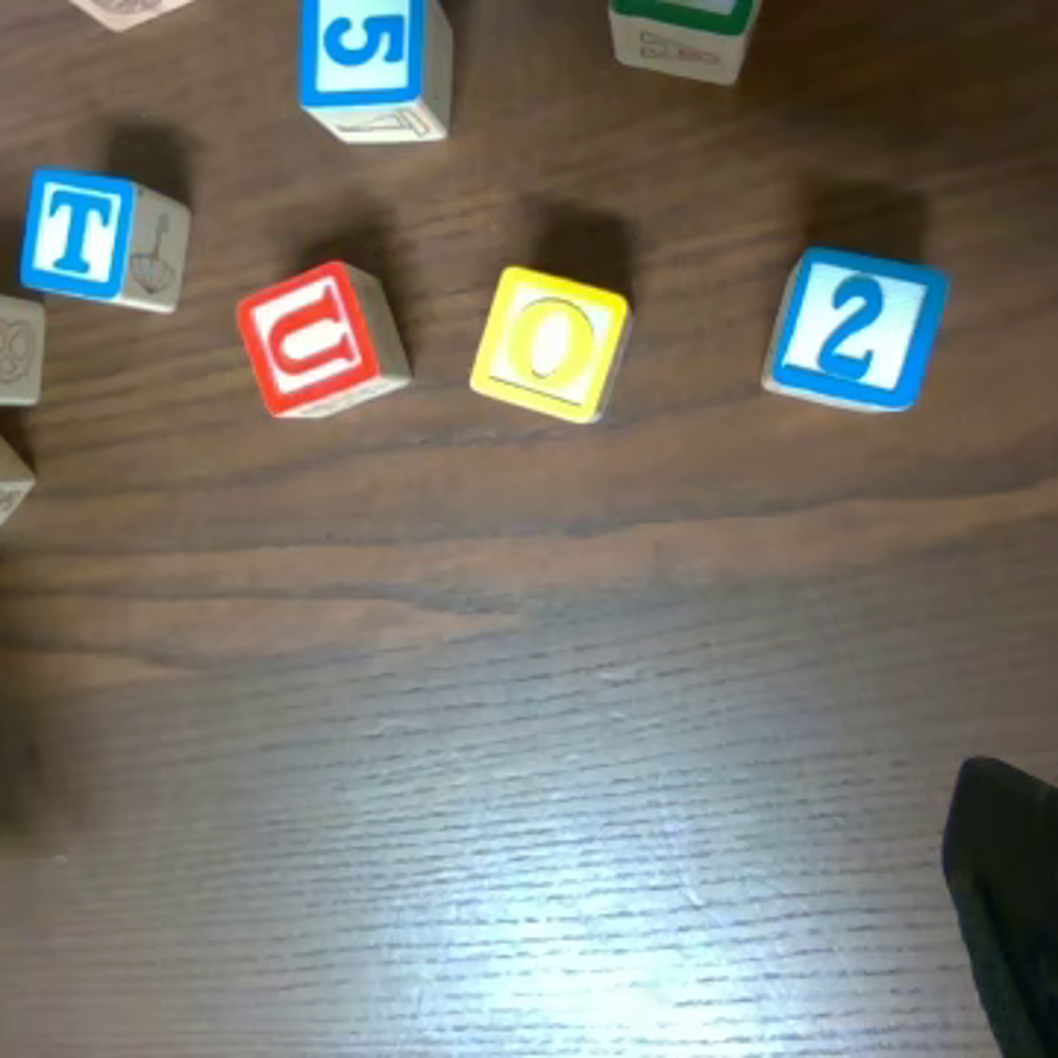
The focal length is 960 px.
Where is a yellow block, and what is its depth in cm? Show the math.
Pixel: (556, 321)
Endpoints: (489, 326), (616, 364)
Apparent size = sqrt((616 - 489)**2 + (364 - 326)**2) = 133 px
Physical size ~ 3.0 cm
Distance = focal length * physical size / apparent size = 960 * 3.0 / 133 = 21.7 cm
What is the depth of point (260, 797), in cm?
27.9
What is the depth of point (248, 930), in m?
0.284
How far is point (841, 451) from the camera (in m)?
0.233
